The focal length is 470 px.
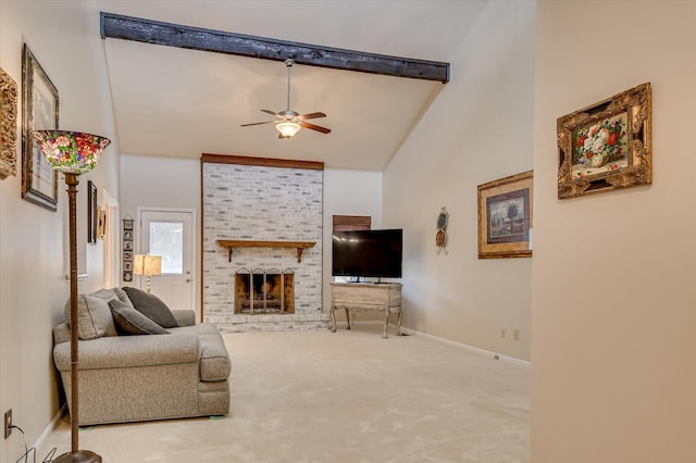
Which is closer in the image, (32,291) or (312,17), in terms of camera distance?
(32,291)

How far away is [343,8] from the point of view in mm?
5594

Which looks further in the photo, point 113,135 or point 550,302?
point 113,135

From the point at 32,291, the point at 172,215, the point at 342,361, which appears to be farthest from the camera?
the point at 172,215

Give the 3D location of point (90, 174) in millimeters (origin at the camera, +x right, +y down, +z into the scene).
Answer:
(-2573, -571, 4691)

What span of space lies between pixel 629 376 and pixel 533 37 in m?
4.14

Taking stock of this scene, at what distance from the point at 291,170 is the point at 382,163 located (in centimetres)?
166

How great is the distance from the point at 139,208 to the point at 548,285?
6.92 meters

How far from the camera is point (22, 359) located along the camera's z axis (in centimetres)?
248

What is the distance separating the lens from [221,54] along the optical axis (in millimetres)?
6004

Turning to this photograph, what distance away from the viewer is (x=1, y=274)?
7.21ft

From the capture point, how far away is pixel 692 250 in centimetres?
153

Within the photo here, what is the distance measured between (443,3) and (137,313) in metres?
4.83

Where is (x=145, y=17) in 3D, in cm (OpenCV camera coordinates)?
(-239, -251, 552)

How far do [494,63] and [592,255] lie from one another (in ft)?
14.1

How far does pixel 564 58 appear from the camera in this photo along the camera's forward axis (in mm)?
2109

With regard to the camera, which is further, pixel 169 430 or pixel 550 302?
pixel 169 430

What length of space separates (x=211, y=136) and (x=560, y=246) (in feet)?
20.9

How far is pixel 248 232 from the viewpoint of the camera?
7.97 meters

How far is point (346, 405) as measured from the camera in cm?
361

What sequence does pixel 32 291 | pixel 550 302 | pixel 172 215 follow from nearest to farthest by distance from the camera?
pixel 550 302 → pixel 32 291 → pixel 172 215

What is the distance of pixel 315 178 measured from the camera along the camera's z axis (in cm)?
840

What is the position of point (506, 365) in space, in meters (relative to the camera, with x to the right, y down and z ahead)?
(1.70, 1.44, 5.04)
